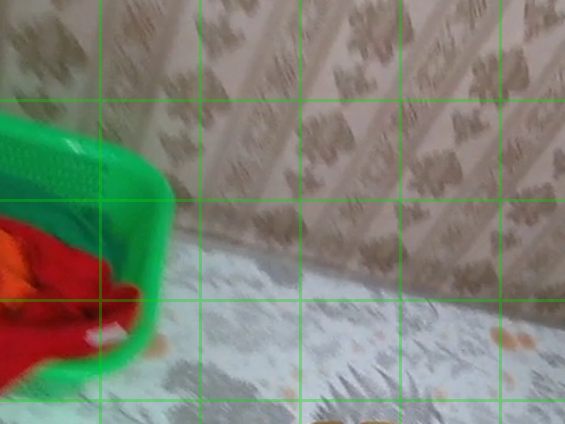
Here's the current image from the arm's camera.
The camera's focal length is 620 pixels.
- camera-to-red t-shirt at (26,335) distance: 0.426 m.
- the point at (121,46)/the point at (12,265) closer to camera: The point at (12,265).
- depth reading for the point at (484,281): 0.832 m.
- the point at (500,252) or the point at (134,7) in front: The point at (134,7).
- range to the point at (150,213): 0.598 m.
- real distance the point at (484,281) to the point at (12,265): 0.600 m.
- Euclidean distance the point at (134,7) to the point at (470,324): 0.545 m.
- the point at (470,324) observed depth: 0.785 m.
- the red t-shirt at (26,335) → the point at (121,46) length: 0.294 m.
